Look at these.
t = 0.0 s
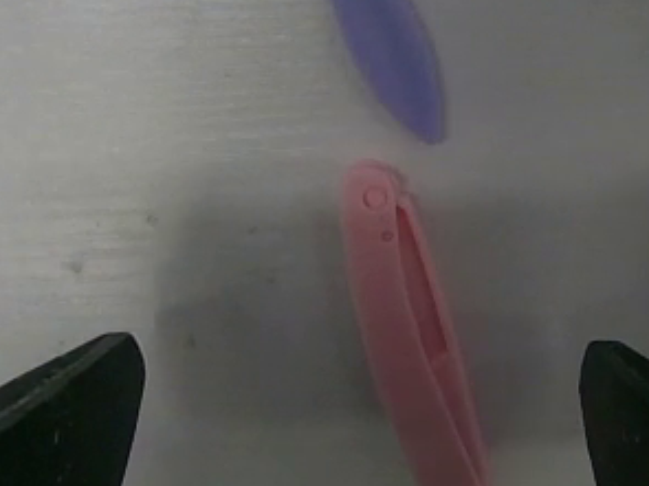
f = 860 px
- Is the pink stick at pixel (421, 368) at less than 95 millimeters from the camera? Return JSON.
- {"value": false}
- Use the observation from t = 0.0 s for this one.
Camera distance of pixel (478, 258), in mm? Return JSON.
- {"value_mm": 154}
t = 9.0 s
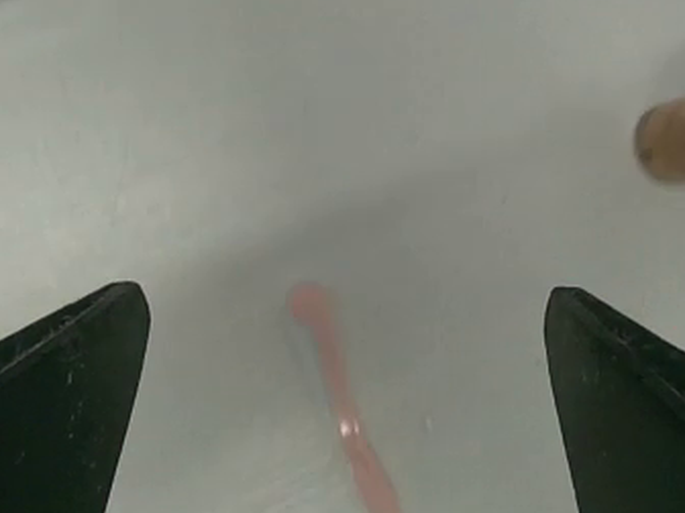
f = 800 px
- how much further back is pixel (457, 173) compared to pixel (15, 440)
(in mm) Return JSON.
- {"value_mm": 245}
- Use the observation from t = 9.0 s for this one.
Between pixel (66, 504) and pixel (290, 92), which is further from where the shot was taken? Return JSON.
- {"value": "pixel (290, 92)"}
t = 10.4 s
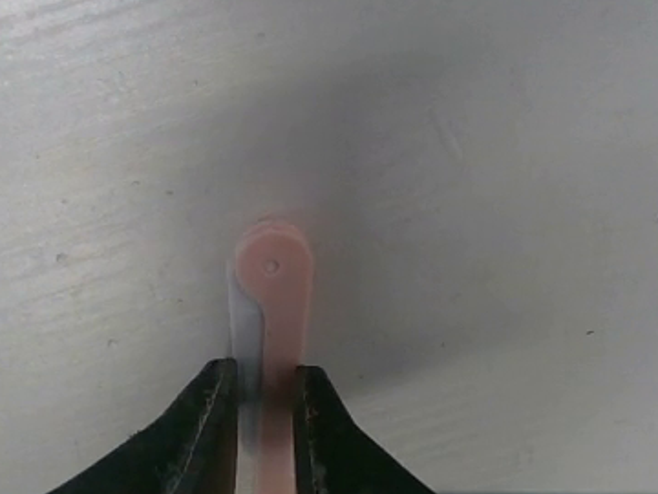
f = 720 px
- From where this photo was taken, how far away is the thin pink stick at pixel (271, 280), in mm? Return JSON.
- {"value_mm": 143}
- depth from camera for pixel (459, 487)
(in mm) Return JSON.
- {"value_mm": 173}
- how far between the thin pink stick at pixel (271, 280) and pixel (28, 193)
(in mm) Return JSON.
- {"value_mm": 49}
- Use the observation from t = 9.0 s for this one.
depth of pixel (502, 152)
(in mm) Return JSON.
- {"value_mm": 349}
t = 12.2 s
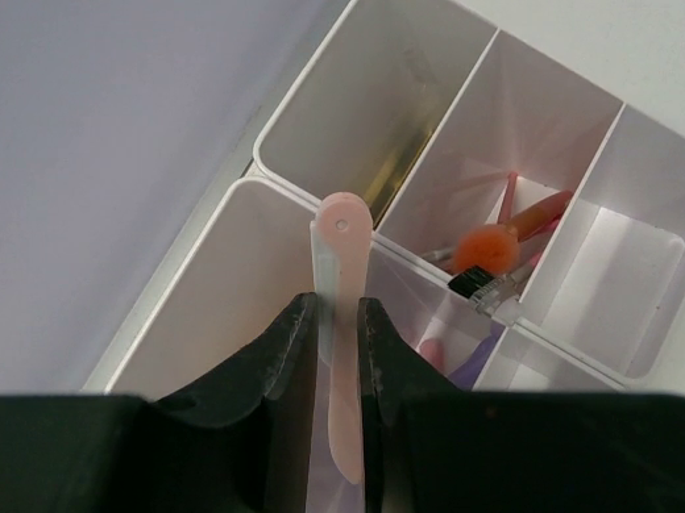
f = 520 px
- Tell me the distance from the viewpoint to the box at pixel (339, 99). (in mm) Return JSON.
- {"value_mm": 205}
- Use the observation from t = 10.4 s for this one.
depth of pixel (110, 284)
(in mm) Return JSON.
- {"value_mm": 142}
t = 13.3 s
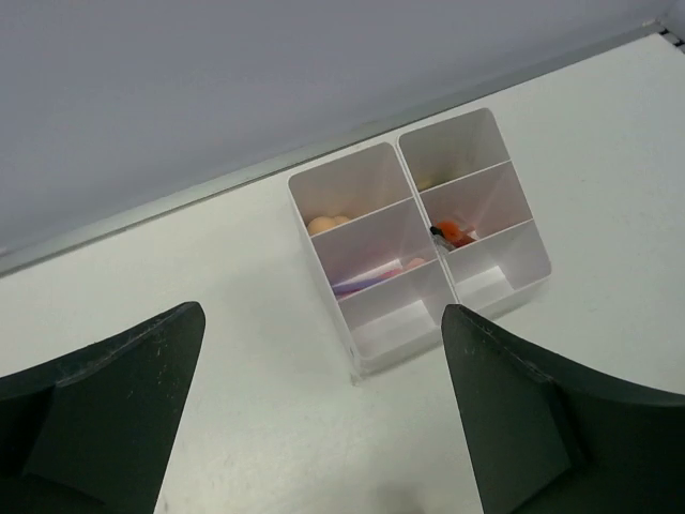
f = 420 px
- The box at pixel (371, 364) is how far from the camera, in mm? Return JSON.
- {"value_mm": 356}
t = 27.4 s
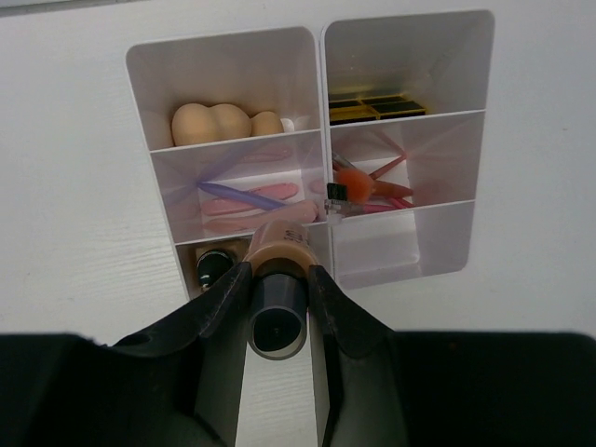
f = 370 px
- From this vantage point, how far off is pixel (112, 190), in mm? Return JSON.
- {"value_mm": 298}
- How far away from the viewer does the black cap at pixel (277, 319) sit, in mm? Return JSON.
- {"value_mm": 114}
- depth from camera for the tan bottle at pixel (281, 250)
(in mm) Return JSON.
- {"value_mm": 144}
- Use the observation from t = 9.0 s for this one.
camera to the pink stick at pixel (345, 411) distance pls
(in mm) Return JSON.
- {"value_mm": 335}
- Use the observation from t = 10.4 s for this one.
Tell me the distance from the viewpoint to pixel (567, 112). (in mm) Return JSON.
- {"value_mm": 138}
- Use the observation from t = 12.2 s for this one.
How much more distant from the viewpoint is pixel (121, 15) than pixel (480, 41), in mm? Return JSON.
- {"value_mm": 81}
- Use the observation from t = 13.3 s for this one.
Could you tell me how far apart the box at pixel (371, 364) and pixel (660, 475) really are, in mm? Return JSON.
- {"value_mm": 307}
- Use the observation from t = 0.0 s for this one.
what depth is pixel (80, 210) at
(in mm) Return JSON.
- {"value_mm": 157}
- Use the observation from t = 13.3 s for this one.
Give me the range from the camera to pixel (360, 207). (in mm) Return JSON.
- {"value_mm": 409}
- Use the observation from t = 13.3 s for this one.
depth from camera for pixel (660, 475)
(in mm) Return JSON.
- {"value_mm": 54}
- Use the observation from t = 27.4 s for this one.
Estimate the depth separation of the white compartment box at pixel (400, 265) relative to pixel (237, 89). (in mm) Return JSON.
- {"value_mm": 79}
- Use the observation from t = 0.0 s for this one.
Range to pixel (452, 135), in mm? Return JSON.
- {"value_mm": 148}
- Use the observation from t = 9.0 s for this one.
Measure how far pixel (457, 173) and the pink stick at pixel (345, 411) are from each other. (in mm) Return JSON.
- {"value_mm": 112}
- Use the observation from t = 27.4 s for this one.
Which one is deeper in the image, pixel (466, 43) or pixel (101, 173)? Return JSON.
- {"value": "pixel (101, 173)"}
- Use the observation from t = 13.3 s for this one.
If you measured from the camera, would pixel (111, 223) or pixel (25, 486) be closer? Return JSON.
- {"value": "pixel (25, 486)"}
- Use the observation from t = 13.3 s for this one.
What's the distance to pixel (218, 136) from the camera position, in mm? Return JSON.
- {"value_mm": 468}
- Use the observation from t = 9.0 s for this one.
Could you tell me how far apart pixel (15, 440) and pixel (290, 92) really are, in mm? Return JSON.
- {"value_mm": 252}
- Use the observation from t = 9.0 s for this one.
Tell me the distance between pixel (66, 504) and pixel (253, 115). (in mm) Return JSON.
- {"value_mm": 235}
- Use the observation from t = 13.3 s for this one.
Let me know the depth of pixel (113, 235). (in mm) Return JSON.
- {"value_mm": 474}
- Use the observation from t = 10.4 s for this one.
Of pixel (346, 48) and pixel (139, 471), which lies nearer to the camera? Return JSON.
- {"value": "pixel (139, 471)"}
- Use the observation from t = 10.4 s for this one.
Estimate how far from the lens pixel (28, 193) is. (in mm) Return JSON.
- {"value_mm": 133}
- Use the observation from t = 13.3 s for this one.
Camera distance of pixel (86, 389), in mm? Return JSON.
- {"value_mm": 82}
